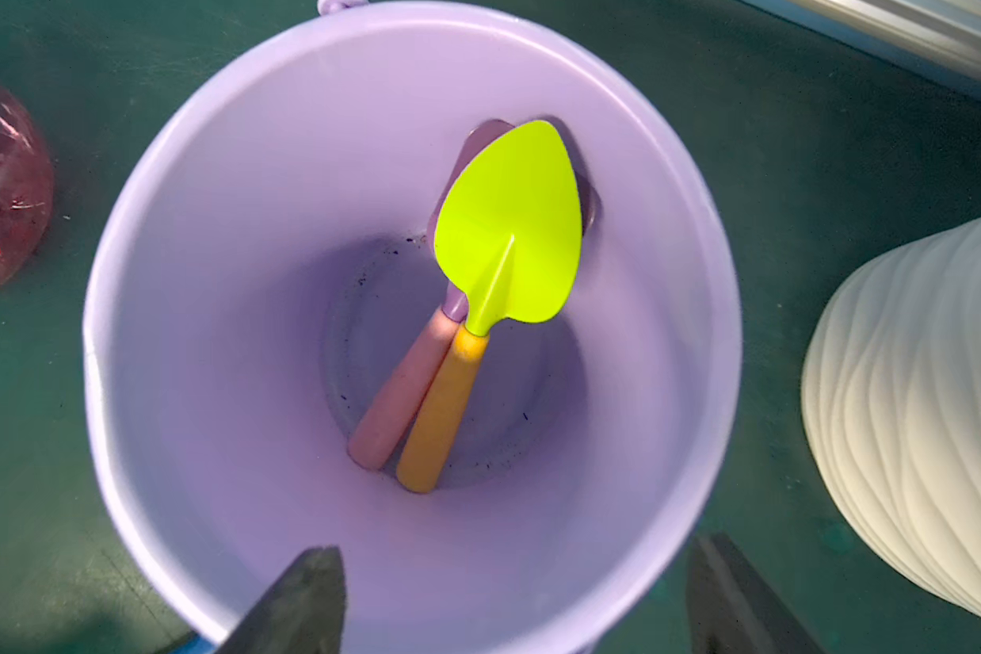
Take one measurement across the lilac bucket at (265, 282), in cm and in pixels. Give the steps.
Physical size ≈ 21.0 cm
Edge pixels: (111, 215), (713, 482)
Apparent size = √((713 − 111)² + (482 − 215)²) = 659 px
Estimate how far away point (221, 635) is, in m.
0.15
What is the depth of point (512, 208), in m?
0.24
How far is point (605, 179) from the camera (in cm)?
22.6
